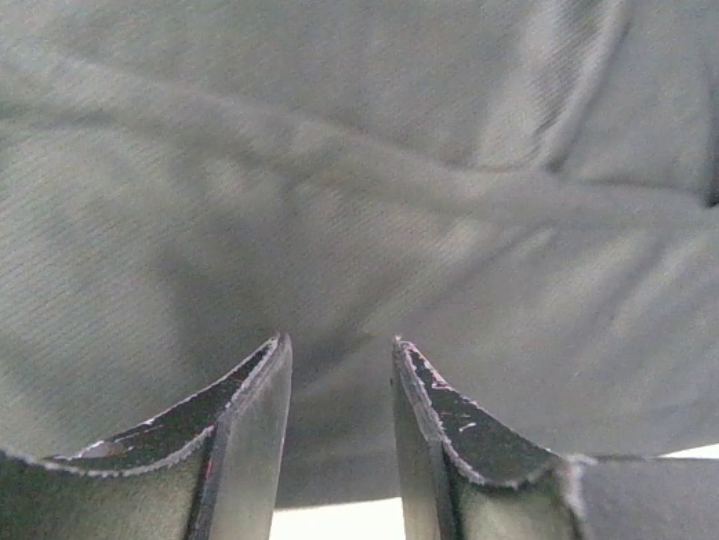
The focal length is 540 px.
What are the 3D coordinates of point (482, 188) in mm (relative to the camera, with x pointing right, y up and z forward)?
(43, 29, 191)

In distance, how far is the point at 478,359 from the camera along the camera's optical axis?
0.204m

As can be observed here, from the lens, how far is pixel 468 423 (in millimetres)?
88

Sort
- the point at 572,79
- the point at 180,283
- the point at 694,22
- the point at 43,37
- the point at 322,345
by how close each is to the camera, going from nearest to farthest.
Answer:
the point at 43,37 < the point at 180,283 < the point at 322,345 < the point at 572,79 < the point at 694,22

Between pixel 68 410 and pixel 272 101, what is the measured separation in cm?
10.4

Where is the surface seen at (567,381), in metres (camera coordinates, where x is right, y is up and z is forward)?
(0.088, -0.047, 0.227)

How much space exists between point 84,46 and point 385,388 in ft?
0.445

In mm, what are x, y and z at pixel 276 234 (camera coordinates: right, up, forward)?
(-25, 11, 163)

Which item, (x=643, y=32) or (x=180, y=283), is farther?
(x=643, y=32)

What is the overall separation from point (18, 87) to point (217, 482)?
4.34 inches

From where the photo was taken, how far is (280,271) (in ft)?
0.544

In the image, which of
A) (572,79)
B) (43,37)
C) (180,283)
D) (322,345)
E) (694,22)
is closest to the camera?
(43,37)

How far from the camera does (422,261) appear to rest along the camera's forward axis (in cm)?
18.6

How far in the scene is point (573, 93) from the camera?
20.1 centimetres

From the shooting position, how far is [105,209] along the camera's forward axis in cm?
14.3

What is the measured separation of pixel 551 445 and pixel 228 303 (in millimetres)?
154

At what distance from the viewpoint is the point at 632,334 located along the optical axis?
239 mm

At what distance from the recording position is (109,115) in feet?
0.456

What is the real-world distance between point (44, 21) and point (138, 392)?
99mm

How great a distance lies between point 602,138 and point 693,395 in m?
0.146

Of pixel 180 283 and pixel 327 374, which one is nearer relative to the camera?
pixel 180 283

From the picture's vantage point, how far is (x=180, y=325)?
6.13 inches

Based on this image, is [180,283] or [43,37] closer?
[43,37]
